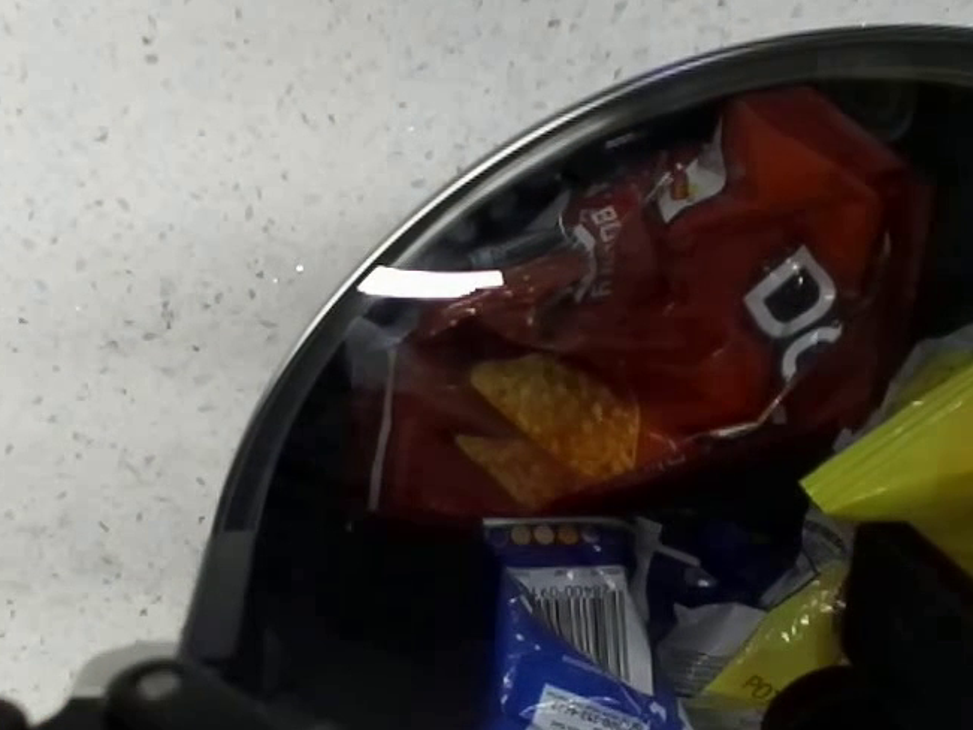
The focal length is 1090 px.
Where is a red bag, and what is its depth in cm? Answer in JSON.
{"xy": [688, 338], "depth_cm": 25.0}
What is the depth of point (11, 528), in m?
0.323
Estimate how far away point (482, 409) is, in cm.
25.7
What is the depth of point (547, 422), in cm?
25.6
